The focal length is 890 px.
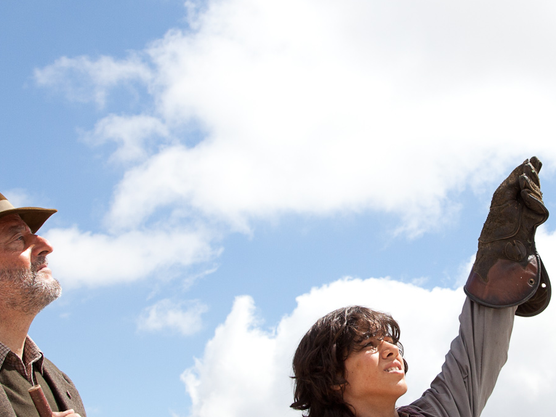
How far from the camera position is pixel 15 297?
3028 mm

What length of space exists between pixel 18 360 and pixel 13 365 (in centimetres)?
2

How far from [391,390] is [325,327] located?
1.09ft

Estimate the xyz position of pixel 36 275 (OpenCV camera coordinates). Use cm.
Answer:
(-75, 22, 307)

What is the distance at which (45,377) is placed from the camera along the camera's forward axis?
319cm

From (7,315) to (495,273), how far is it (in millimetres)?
1581

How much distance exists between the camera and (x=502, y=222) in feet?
9.85

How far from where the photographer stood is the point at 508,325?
307cm

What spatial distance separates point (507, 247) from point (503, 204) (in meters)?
0.16

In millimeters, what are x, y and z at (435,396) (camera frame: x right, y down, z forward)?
(552, 663, 3066)

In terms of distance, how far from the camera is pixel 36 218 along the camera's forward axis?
316 cm

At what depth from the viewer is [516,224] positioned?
2981mm

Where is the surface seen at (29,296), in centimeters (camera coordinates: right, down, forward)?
(-76, 28, 305)

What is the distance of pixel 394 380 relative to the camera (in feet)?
9.48

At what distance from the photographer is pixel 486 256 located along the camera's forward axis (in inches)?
119

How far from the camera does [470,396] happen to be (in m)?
3.07

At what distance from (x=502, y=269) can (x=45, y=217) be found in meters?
1.54
